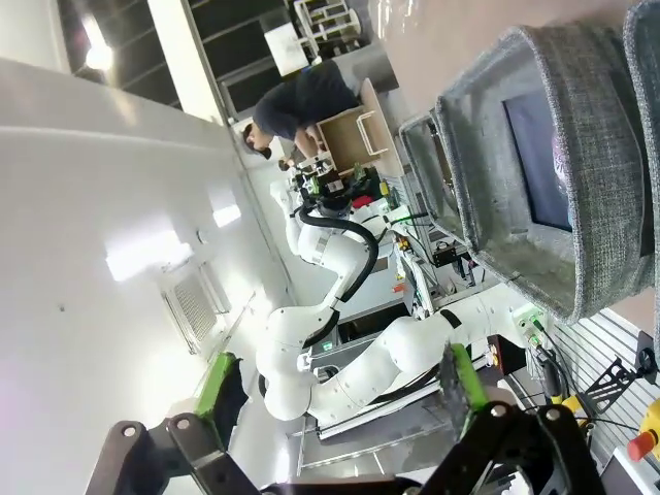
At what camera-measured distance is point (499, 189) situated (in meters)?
0.463

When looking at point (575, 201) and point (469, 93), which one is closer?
point (575, 201)

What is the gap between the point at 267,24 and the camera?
4392mm

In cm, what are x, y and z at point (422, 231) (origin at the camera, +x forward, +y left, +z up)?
(204.8, -51.3, 12.6)

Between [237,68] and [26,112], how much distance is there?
3629 mm

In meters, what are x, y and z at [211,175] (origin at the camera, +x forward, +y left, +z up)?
(4.156, 1.385, 0.914)

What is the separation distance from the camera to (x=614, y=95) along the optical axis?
0.177 metres

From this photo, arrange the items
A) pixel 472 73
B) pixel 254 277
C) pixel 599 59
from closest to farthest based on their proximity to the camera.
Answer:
pixel 599 59, pixel 472 73, pixel 254 277

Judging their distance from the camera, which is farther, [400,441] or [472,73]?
[400,441]

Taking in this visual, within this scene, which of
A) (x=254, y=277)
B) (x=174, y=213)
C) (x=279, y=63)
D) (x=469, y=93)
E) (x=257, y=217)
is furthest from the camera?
(x=257, y=217)

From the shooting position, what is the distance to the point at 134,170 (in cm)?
262.4

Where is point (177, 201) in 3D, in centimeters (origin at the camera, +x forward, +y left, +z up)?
(319.7, 139.2, 47.9)

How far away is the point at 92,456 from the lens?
53.67 inches

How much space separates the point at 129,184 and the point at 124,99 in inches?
33.35

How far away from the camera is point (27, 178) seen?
1498 millimetres

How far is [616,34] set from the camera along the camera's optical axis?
0.178 m

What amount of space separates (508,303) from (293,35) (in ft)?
13.248

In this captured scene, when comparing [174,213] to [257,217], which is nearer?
[174,213]

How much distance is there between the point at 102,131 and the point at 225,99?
2.839 metres

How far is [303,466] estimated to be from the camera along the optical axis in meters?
3.446

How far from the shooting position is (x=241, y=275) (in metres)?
4.092

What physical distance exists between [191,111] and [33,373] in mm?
4300

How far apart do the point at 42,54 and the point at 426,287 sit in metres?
5.914
